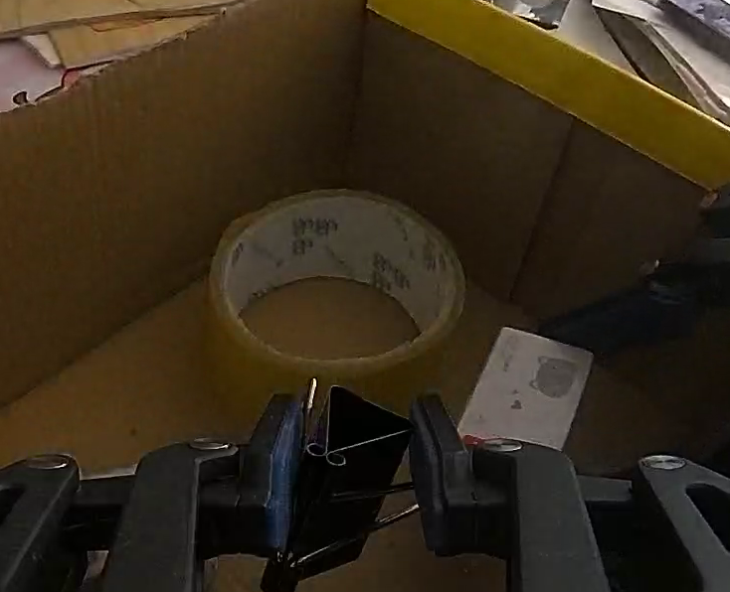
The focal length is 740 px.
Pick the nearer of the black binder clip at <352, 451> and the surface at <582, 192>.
the black binder clip at <352, 451>

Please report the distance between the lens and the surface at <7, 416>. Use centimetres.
roughly 23.6 cm

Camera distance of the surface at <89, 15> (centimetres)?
roughly 41.4 cm

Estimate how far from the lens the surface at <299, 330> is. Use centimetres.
roughly 28.3 cm

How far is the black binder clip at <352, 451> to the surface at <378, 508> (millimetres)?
roughly 14 mm

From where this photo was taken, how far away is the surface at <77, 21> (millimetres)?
roughly 411 mm

